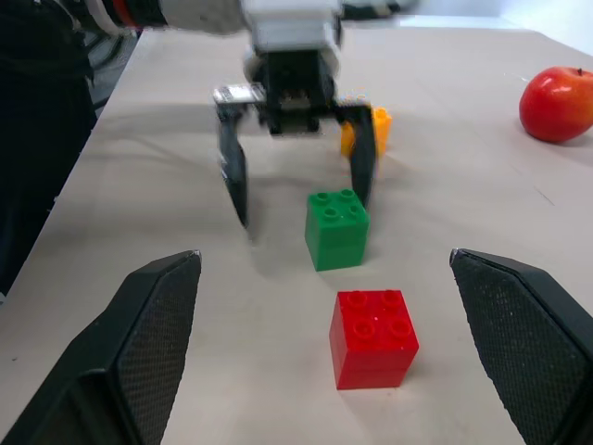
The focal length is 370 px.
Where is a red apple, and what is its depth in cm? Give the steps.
Pixel: (558, 104)
Edge pixels: (555, 66), (555, 143)
Size in the image = 143 - 66 = 77 px
Real size ~ 7.4 cm
Distance = focal length * real size / size in the image = 370 * 7.4 / 77 = 35.6 cm
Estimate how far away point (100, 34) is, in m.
0.285
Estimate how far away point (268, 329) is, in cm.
19.0
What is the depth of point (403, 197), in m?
0.279
